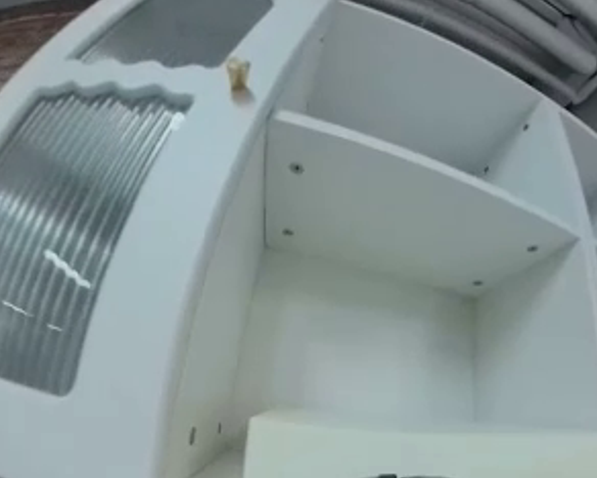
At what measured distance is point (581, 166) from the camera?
19.71 inches

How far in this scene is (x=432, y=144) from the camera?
624mm

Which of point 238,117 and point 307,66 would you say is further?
point 307,66

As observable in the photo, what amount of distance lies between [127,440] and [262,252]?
1.186 feet

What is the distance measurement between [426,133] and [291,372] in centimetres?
52.8

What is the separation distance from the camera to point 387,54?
20.07 inches

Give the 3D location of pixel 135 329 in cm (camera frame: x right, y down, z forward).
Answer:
(-10.0, 4.9, 18.2)

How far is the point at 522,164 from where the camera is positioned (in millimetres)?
474

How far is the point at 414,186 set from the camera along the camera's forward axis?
0.32 m

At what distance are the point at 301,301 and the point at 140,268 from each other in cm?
29.6

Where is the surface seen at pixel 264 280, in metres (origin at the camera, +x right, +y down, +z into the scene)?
(-0.052, 0.062, 0.481)

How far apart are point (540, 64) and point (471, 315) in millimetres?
1105

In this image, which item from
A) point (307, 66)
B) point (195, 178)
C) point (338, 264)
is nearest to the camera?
point (195, 178)

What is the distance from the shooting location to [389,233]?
404 mm

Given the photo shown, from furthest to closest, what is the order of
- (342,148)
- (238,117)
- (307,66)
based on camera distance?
1. (307,66)
2. (342,148)
3. (238,117)

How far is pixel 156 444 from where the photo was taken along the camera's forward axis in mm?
149

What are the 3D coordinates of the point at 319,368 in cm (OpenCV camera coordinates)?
(2.4, 18.4, 41.9)

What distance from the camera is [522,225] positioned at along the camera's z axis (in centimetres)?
31.5

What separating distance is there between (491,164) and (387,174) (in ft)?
1.37

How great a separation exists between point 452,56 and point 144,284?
55.4 centimetres

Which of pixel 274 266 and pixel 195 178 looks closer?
pixel 195 178

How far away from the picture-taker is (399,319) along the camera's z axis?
464mm

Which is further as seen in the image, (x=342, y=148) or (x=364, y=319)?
(x=364, y=319)
